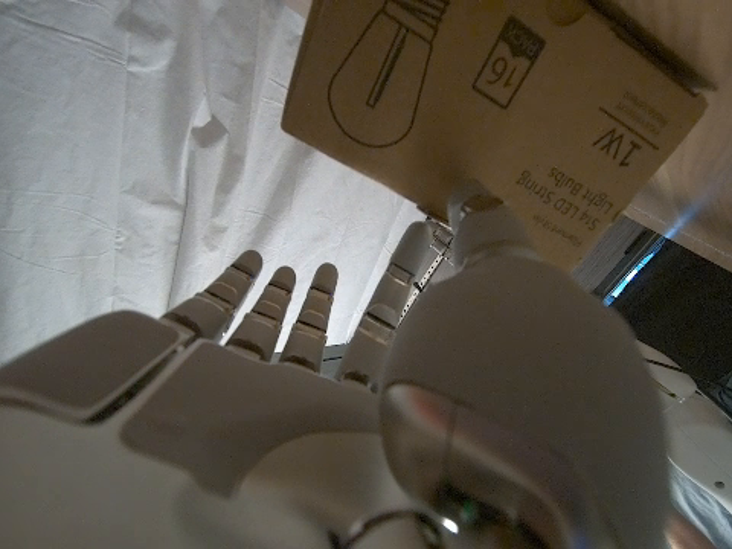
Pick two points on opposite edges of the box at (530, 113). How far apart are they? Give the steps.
True size ≈ 15.0 cm
Edges: (307, 24), (659, 165)
Apparent size = √((659 − 307)² + (165 − 24)²) = 379 px
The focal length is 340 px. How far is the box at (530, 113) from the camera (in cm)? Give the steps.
Distance = focal length × true size ÷ apparent size = 340 × 15.0 ÷ 379 = 13.5 cm
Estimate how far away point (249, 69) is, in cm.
64.7
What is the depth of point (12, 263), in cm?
60.4
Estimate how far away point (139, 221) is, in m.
0.691
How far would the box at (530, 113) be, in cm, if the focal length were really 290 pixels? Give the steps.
Distance = focal length × true size ÷ apparent size = 290 × 15.0 ÷ 379 = 11.5 cm
